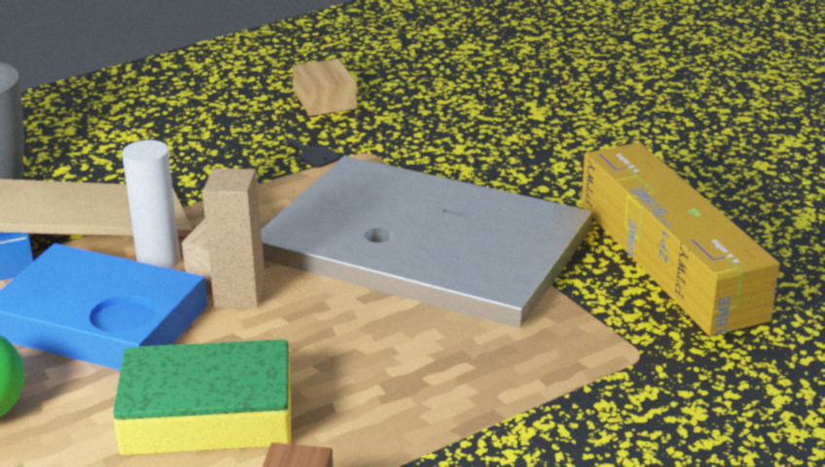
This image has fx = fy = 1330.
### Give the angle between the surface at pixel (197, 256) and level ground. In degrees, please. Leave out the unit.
90

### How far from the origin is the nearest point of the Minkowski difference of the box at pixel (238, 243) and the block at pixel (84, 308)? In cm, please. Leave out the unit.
0.5

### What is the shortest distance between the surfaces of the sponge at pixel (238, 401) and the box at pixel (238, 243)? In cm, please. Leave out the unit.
8.0

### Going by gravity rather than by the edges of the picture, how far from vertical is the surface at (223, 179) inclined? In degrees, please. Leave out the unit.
90

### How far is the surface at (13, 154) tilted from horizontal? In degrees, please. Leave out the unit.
81

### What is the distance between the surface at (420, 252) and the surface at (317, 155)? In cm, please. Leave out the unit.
19.2

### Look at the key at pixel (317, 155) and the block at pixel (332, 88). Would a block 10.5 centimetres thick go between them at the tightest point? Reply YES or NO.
NO.

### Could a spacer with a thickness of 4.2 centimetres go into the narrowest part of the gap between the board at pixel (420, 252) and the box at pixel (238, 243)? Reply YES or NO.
NO.

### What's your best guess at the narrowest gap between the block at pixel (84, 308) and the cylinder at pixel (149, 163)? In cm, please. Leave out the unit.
2.4

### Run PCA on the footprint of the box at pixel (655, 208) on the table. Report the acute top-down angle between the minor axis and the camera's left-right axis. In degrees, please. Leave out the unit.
21

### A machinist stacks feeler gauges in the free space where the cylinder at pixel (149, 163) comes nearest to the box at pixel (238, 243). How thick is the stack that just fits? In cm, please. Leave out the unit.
4.3

